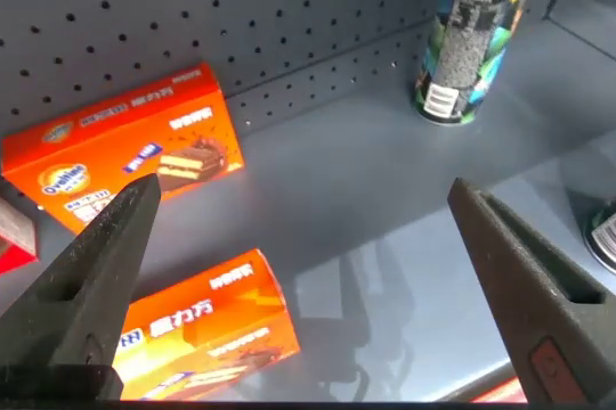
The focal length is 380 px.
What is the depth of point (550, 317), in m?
0.076
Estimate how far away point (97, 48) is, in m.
0.274
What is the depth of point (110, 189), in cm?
32.5
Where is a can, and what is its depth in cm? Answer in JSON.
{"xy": [473, 27], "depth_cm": 28.4}
